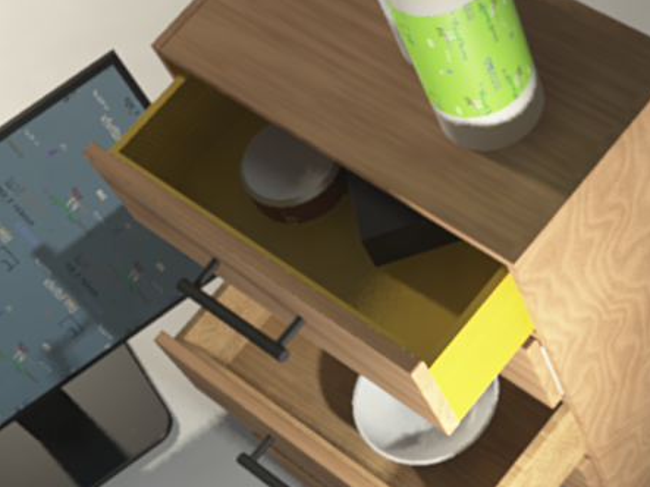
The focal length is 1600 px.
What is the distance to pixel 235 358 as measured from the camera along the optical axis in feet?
4.874

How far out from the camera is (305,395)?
144.2cm

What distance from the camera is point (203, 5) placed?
49.46 inches

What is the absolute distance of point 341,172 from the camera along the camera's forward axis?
4.062ft

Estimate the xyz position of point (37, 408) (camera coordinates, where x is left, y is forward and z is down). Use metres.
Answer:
(0.309, 1.745, 0.178)

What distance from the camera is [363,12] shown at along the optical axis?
1.202 metres

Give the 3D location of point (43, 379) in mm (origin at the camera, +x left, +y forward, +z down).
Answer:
(295, 1701, 143)

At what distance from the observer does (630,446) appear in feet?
4.453

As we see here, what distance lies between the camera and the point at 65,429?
5.849 ft

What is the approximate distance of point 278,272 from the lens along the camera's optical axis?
1119 mm

